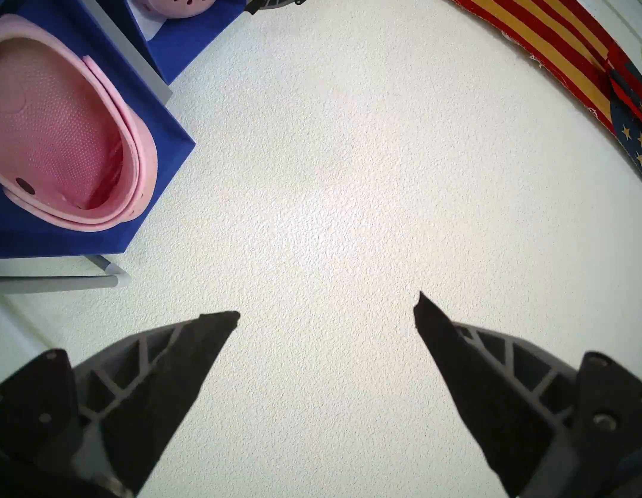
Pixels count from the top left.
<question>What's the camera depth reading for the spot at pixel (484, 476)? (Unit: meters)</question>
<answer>0.376</answer>
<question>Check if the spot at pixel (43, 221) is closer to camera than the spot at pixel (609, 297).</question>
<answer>yep</answer>
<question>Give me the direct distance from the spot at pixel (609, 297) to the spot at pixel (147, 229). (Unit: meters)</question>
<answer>0.752</answer>
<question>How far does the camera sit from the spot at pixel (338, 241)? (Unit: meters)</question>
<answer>0.388</answer>
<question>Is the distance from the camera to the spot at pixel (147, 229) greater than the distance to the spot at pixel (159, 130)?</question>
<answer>yep</answer>
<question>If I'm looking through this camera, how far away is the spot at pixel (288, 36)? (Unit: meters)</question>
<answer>0.409</answer>
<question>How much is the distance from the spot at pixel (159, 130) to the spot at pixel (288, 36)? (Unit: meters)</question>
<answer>0.261</answer>
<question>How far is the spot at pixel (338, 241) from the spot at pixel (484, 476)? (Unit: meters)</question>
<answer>0.424</answer>
